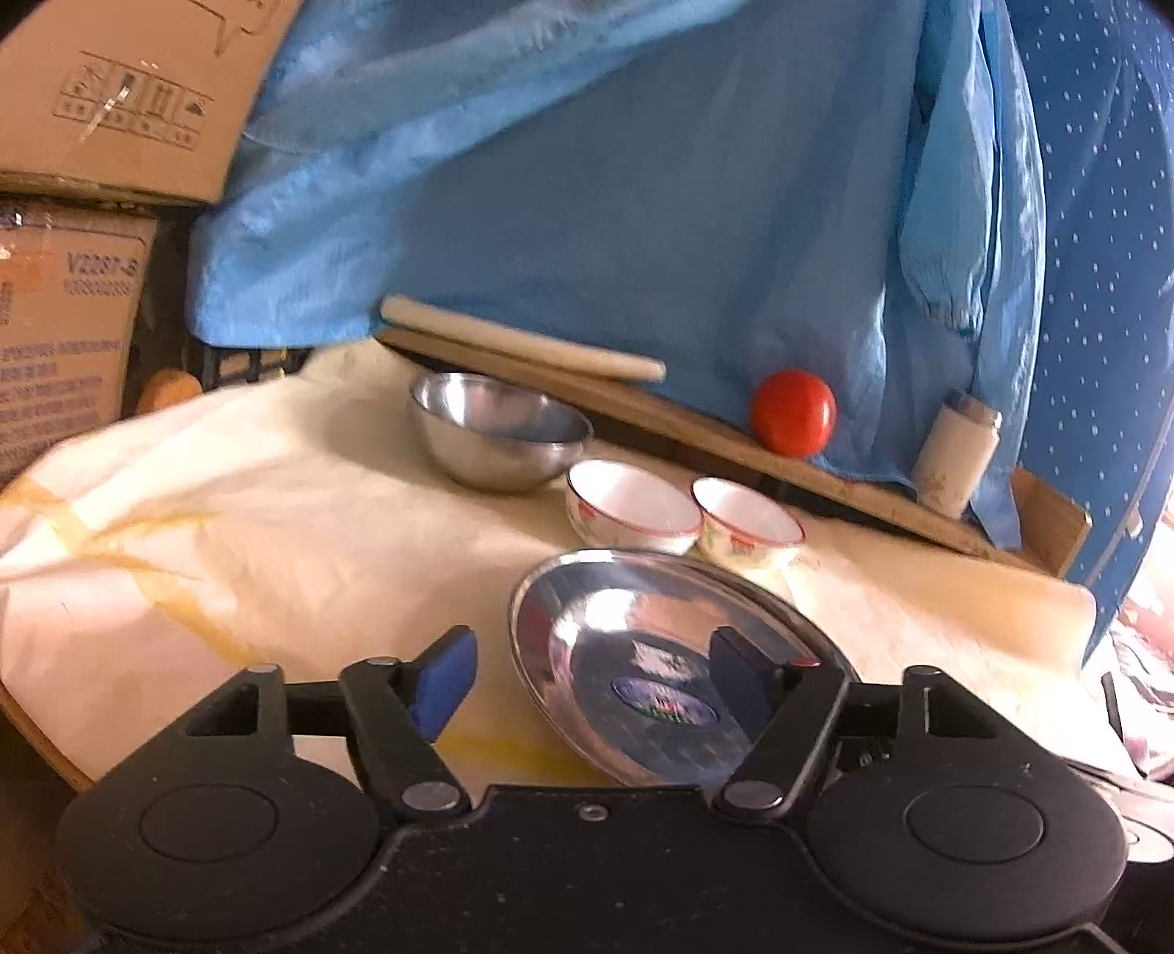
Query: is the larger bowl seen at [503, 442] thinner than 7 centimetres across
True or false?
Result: false
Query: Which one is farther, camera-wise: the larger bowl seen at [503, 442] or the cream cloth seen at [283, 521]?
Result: the larger bowl
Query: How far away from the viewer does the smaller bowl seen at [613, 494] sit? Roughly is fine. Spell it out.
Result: thirty-six centimetres
